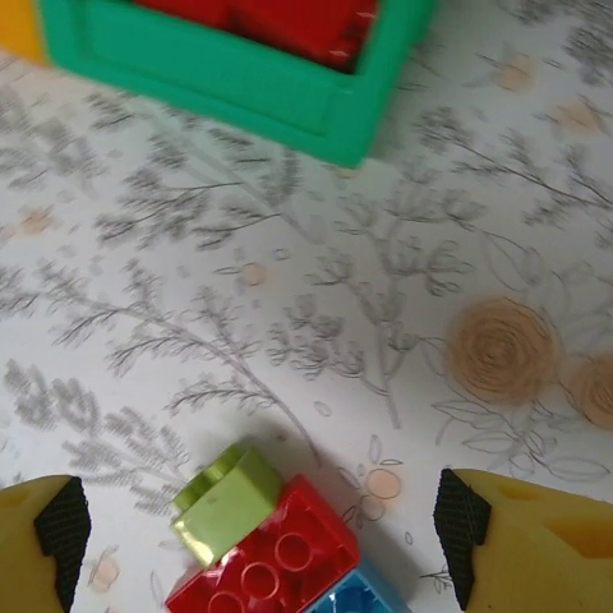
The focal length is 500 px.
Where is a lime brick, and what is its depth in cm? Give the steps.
Location: (233, 498)
Opposite edges: (181, 541), (269, 464)
Apparent span = sqrt((269 - 181)^2 + (541 - 464)^2) = 117 px
Actual span ≈ 4.0 cm
Depth = focal length * actual span / apparent span = 500 * 4.0 / 117 = 17.1 cm
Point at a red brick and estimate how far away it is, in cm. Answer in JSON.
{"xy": [271, 568], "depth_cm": 16.9}
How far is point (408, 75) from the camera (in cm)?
19.3
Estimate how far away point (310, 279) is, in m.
0.194
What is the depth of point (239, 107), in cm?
16.5
